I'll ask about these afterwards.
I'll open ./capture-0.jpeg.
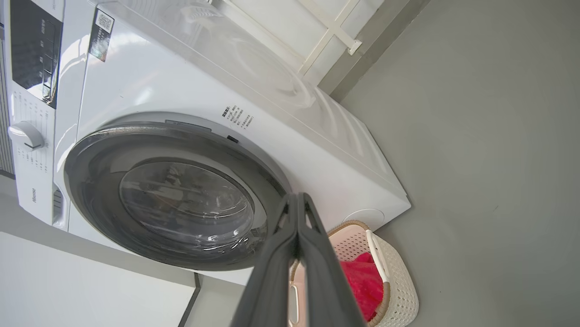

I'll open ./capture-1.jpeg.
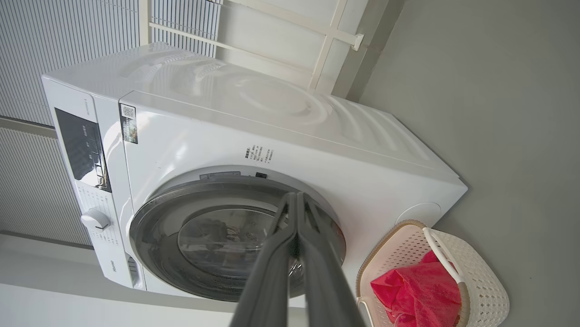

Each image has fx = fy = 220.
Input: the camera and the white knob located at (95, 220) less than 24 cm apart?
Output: no
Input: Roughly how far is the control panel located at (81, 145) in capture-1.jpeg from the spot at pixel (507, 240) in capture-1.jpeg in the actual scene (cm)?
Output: approx. 75.1 cm
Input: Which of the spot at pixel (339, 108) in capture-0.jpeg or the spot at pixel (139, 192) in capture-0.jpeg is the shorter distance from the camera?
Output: the spot at pixel (139, 192) in capture-0.jpeg
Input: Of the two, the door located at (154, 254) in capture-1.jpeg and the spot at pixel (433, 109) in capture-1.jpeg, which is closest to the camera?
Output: the door located at (154, 254) in capture-1.jpeg
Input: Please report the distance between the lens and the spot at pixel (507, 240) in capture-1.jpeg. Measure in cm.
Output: approx. 37.4 cm
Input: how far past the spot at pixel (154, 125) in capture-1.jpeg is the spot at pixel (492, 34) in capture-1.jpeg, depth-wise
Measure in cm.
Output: approx. 12.8 cm
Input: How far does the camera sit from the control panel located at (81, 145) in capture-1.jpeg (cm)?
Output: approx. 36.7 cm
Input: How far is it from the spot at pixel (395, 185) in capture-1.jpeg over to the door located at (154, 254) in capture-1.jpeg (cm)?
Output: approx. 52.7 cm
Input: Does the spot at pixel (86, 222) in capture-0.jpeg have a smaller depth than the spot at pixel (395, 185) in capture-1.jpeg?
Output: no
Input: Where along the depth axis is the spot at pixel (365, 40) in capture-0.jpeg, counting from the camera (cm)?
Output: approx. 101.7 cm
